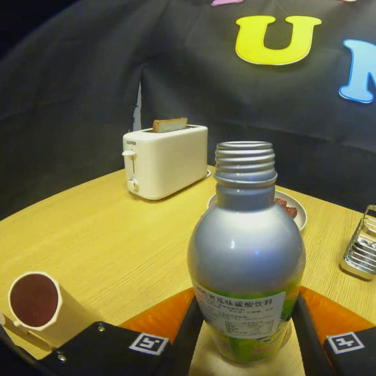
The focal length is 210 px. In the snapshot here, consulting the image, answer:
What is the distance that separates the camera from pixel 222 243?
0.08m

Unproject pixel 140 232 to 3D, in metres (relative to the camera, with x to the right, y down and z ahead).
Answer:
(-0.096, 0.097, 0.397)

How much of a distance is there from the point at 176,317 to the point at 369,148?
2.001 ft

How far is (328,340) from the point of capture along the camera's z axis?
0.05 metres

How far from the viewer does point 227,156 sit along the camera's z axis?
0.09 m

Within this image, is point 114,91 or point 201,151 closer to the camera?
point 201,151

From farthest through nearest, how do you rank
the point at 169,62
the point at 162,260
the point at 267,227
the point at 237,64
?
1. the point at 169,62
2. the point at 237,64
3. the point at 162,260
4. the point at 267,227

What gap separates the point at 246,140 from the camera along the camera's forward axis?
683mm

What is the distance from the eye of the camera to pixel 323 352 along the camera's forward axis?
1.77 inches

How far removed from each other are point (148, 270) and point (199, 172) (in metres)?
0.38

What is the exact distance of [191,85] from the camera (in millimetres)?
784

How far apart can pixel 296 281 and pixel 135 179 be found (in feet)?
1.55

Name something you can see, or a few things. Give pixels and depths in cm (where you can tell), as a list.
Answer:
- green label (250, 316): 8.1 cm
- cream toaster (165, 160): 50.2 cm
- orange coaster (331, 317): 6.9 cm
- light wooden desk (117, 243): 37.3 cm
- plate (301, 211): 35.1 cm
- wire rack (371, 243)

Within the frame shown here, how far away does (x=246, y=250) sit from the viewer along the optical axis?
78mm

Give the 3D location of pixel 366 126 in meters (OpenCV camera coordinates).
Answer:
(0.457, -0.215, 0.386)

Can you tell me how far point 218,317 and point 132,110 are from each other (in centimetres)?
113.9

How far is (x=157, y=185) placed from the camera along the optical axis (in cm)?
50.5

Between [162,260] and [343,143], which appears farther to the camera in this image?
[343,143]
